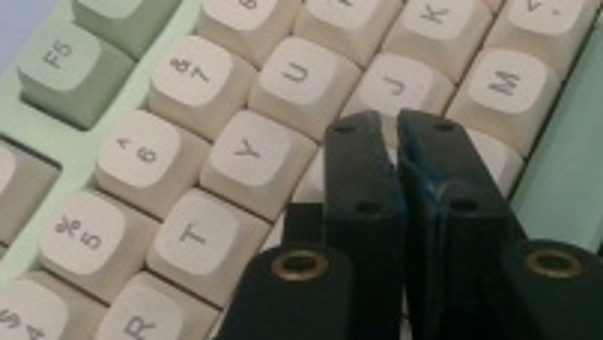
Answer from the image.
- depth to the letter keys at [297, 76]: 13.1 centimeters
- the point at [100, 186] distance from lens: 13.1 centimeters
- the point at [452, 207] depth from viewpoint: 8.3 centimeters
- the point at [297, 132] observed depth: 12.7 centimeters
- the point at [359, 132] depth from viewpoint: 10.6 centimeters
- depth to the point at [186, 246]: 12.0 centimeters
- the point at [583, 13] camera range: 12.5 centimeters
